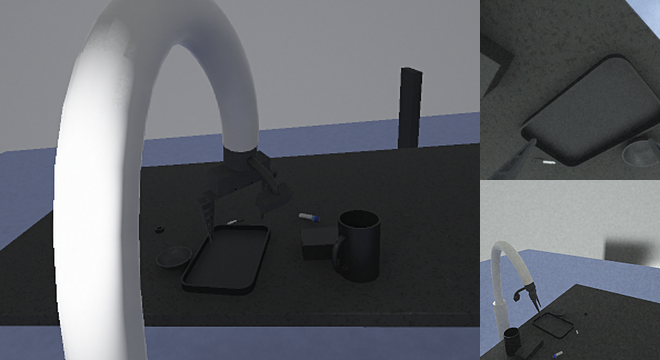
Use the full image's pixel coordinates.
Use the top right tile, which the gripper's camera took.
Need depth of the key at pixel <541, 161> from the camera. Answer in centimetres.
Approximately 34.4 centimeters.

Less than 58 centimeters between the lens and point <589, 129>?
yes

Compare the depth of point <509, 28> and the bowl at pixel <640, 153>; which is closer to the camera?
Point <509, 28> is nearer.

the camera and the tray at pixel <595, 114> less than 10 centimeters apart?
no

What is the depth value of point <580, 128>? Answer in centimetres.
Somewhere near 27.2 centimeters.

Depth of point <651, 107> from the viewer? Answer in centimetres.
Its depth is about 22.2 centimeters.

